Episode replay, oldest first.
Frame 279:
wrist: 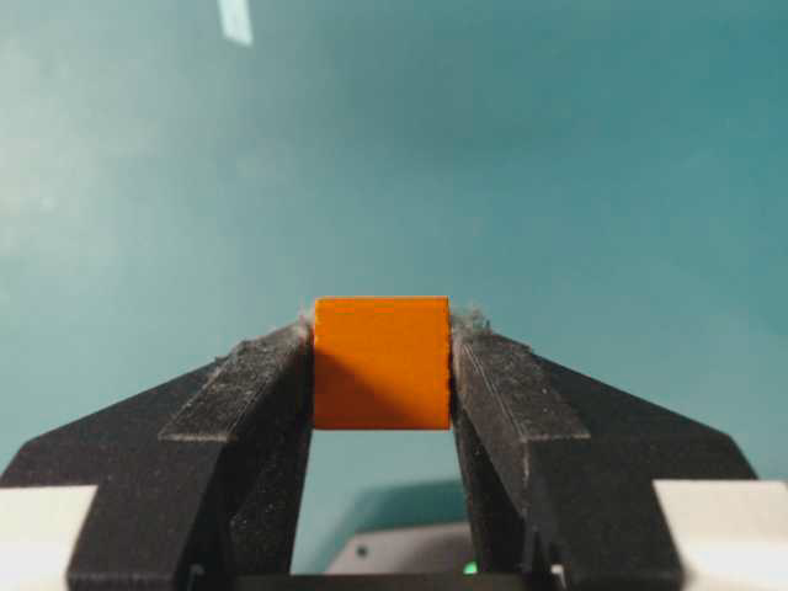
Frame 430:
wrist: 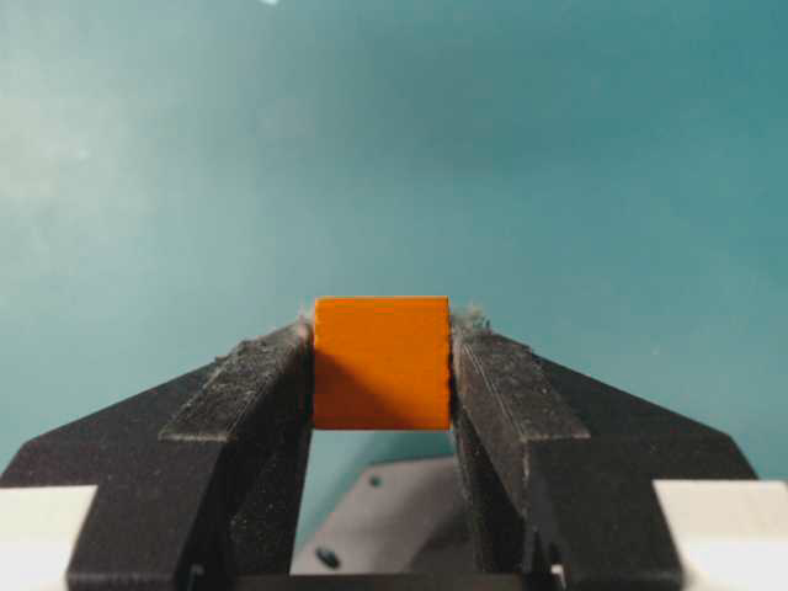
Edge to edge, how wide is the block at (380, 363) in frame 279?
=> The real width of the block at (380, 363) in frame 279 is roughly 0.023 m.
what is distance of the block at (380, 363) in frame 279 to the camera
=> The range from the camera to the block at (380, 363) in frame 279 is 0.137 m.
